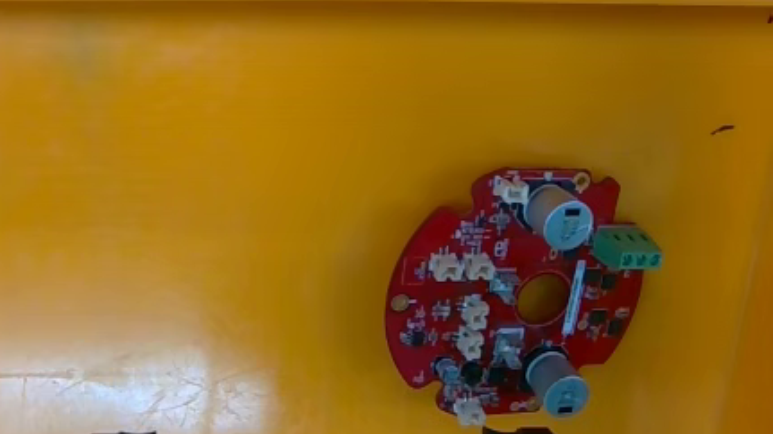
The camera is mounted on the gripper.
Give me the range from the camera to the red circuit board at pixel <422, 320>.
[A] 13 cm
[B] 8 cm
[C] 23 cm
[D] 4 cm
C
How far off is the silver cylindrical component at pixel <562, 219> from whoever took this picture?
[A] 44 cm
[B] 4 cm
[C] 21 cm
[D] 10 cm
C
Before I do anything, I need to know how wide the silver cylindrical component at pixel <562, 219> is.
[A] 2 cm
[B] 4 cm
A
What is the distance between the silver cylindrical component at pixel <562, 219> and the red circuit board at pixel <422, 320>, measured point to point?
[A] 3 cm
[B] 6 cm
B
